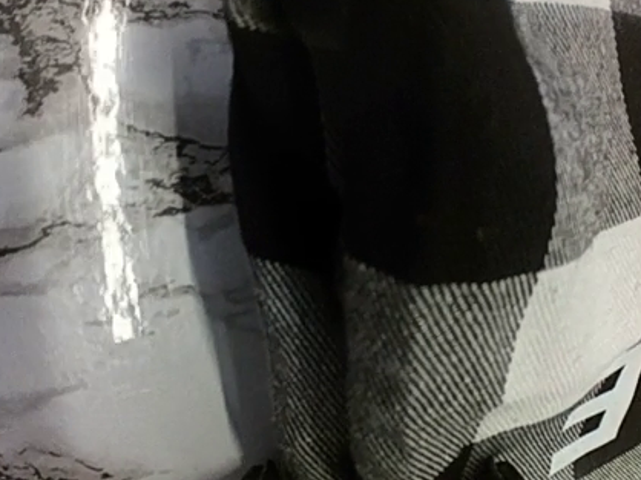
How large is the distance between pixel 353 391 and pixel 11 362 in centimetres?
5.5

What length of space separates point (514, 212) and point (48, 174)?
0.07 m

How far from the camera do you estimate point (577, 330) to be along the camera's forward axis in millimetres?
75

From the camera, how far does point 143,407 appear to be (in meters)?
0.09

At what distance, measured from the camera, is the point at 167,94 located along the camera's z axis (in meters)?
0.08

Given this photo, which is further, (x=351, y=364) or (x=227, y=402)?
(x=227, y=402)

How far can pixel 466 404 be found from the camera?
0.07 meters

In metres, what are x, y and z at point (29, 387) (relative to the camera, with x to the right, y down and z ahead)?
(-0.049, 0.024, 0.075)

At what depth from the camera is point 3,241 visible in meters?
0.07

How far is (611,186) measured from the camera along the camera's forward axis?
0.07m

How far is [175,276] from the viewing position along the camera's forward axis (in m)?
0.09

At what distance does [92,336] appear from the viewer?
8.0cm

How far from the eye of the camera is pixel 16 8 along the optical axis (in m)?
0.07

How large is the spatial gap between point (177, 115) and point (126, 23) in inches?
0.72

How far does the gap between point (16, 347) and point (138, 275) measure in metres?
0.02

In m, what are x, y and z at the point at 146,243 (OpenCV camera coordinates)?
(-0.029, 0.001, 0.084)

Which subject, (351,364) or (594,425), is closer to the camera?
(351,364)

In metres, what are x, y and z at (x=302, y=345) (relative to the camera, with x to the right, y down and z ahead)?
(-0.003, 0.016, 0.078)

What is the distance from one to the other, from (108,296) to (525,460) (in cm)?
8.1

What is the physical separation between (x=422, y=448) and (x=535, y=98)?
51 millimetres
